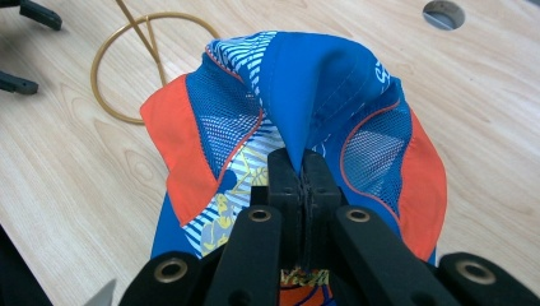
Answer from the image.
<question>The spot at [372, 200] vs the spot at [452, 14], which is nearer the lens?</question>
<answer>The spot at [372, 200]</answer>
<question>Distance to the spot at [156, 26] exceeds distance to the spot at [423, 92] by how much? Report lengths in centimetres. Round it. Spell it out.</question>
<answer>Five centimetres</answer>
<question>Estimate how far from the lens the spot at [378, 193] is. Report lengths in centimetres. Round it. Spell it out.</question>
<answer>Fourteen centimetres</answer>
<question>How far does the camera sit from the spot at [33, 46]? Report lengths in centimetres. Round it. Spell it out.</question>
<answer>Thirty-five centimetres</answer>
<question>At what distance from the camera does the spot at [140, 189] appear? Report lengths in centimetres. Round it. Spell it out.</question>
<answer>Twenty-seven centimetres</answer>
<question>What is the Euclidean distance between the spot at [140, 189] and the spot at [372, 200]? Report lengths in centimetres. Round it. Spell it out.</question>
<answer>Twenty-three centimetres</answer>
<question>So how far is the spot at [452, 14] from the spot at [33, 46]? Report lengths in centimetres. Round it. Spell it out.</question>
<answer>Fifty-three centimetres</answer>
